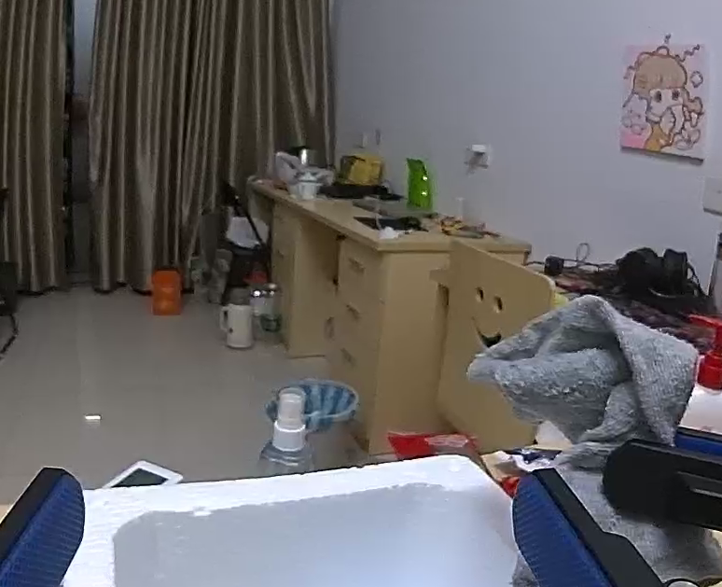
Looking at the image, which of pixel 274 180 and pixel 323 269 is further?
pixel 274 180

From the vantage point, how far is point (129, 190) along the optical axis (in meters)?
3.248

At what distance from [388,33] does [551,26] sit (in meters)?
1.303

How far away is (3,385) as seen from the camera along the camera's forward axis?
2012 millimetres

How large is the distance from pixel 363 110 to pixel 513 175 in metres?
1.419

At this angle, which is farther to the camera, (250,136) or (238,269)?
(250,136)

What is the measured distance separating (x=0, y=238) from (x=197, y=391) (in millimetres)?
1862

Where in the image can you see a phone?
(144, 475)

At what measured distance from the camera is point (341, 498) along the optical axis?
0.227 metres

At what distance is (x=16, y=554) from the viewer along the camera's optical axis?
0.074 m

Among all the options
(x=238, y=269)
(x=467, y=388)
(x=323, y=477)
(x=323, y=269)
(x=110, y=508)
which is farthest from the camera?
(x=238, y=269)

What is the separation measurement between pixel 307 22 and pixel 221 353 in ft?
7.088

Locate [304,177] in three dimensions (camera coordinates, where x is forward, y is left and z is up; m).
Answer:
(2.659, 0.259, 0.544)

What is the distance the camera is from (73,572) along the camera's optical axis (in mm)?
156

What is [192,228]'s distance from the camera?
11.108 feet

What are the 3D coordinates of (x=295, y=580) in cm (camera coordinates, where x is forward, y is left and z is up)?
(23.0, 2.7, -12.6)

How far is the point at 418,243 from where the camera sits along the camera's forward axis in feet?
5.538

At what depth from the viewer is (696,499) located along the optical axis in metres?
0.116
